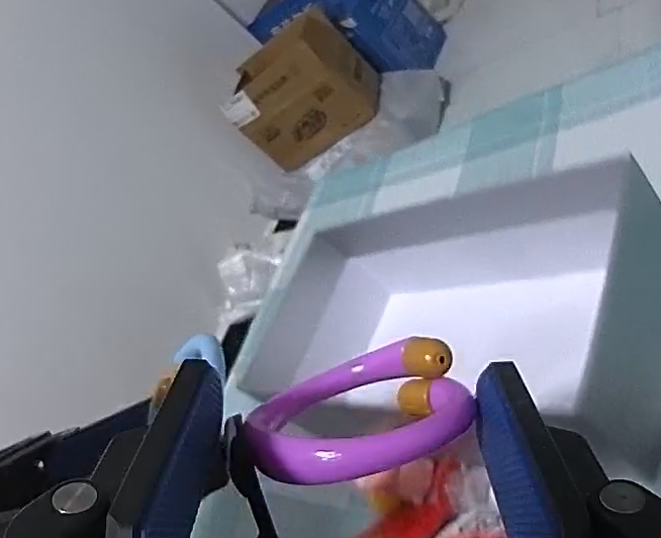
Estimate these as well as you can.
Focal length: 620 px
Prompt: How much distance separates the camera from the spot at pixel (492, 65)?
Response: approx. 1278 millimetres

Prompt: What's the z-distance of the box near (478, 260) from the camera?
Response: approx. 284 millimetres

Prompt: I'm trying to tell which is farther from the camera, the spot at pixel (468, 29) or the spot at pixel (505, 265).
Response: the spot at pixel (468, 29)

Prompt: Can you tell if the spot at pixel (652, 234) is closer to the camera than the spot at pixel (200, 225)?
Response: yes

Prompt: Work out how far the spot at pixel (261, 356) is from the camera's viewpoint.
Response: approx. 299 millimetres

